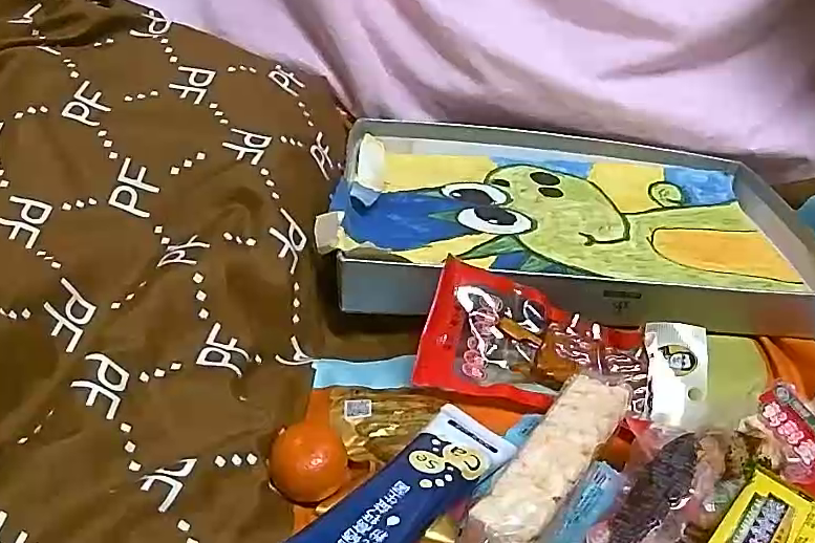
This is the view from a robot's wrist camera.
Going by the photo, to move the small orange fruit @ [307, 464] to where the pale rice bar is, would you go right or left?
right
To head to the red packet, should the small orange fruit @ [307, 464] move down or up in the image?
up
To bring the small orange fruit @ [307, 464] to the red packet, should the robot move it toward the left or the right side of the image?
right
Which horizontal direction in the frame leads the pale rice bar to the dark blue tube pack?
left
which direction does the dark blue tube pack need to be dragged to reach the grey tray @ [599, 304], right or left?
right
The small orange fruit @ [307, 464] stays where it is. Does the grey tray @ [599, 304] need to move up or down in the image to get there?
down
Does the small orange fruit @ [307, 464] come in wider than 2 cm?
yes
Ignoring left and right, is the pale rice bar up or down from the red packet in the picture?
down
